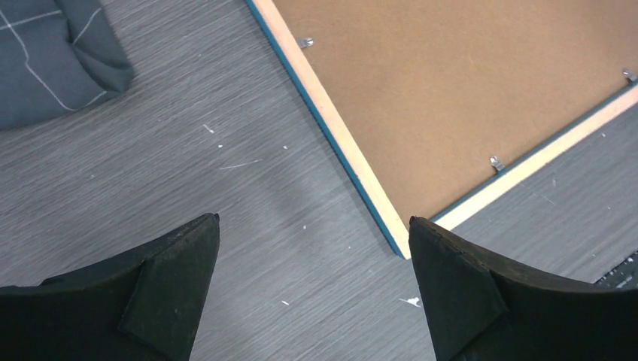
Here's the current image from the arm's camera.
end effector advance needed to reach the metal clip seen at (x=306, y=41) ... 19 cm.
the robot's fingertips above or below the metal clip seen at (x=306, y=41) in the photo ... Below.
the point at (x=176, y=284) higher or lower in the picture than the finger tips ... Lower.
